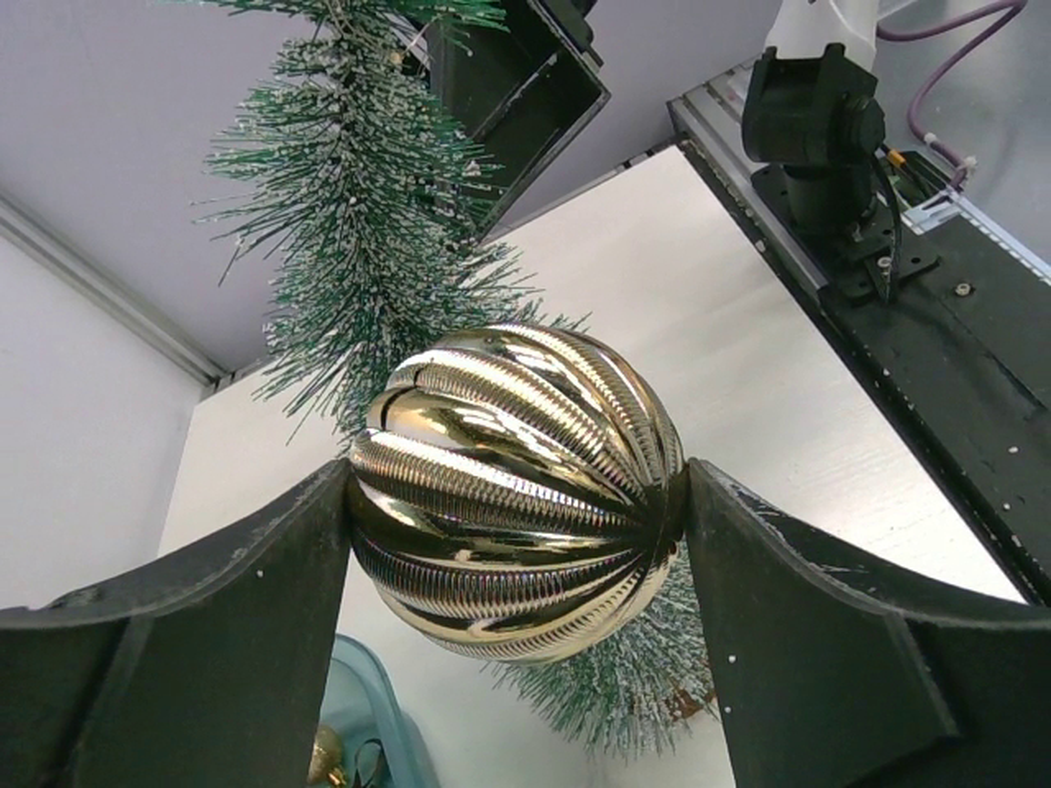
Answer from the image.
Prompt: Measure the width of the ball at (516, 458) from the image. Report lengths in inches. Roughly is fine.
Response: I'd say 3 in.

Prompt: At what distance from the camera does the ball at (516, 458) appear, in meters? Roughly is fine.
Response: Looks like 0.12 m.

